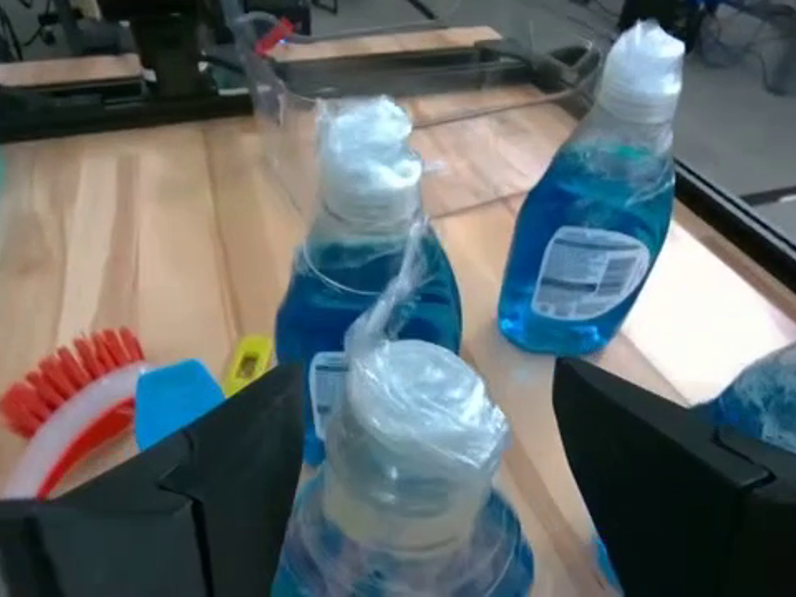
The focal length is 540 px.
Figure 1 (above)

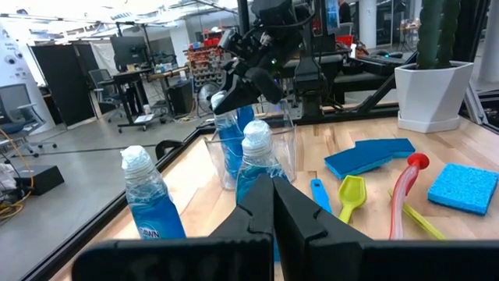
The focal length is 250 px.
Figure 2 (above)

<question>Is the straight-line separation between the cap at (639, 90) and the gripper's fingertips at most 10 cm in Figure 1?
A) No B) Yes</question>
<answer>A</answer>
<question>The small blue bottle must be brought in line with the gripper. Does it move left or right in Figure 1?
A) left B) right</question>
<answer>A</answer>
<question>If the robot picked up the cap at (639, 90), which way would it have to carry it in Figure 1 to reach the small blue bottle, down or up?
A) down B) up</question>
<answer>A</answer>
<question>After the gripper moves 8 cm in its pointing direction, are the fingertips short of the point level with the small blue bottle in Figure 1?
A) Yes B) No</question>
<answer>A</answer>
